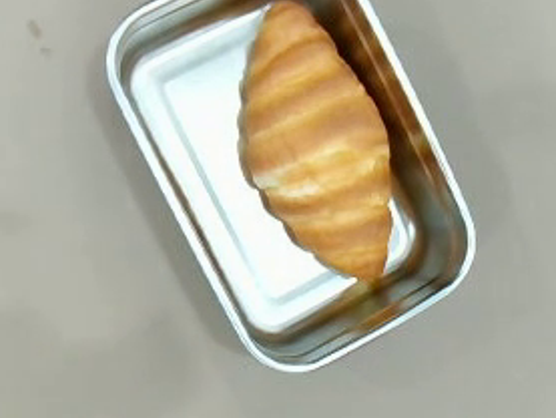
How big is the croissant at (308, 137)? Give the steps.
Actual size ≈ 12.4 cm
Edges: (251, 50), (387, 256)
Size in pixels = √((387 - 251)² + (256 - 50)²) = 247 px
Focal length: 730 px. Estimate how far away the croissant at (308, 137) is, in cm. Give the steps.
Distance = focal length · actual size / size in pixels = 730 · 12.4 / 247 = 36.6 cm
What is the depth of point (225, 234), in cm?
37.4
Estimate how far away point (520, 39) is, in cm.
39.7
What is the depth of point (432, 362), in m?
0.40
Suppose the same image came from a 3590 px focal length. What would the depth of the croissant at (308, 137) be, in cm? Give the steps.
Distance = focal length · actual size / size in pixels = 3590 · 12.4 / 247 = 180.2 cm
